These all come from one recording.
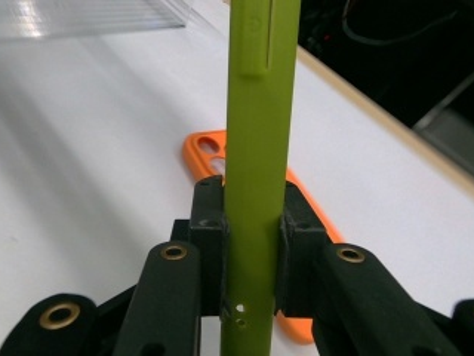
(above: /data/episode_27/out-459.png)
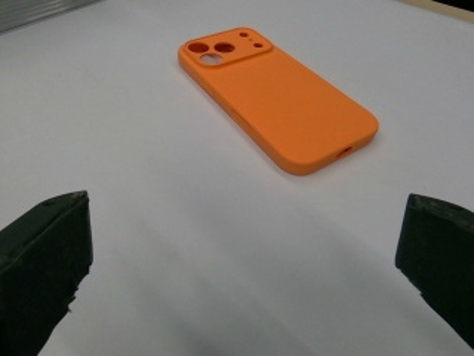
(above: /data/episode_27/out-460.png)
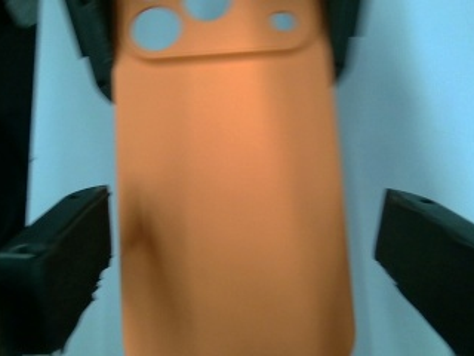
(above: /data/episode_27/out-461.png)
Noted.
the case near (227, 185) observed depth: 10 cm
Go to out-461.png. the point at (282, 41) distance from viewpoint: 11 cm
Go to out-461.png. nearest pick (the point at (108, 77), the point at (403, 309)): The point at (108, 77)
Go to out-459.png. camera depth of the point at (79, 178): 18 cm
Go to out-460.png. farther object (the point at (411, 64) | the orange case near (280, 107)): The point at (411, 64)
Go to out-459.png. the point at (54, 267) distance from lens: 15 cm
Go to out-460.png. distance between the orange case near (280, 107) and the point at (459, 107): 13 cm
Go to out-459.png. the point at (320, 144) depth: 31 cm
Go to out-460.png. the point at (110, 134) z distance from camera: 20 cm
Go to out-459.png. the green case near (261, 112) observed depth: 7 cm
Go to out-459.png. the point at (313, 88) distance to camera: 39 cm
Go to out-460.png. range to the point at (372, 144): 21 cm
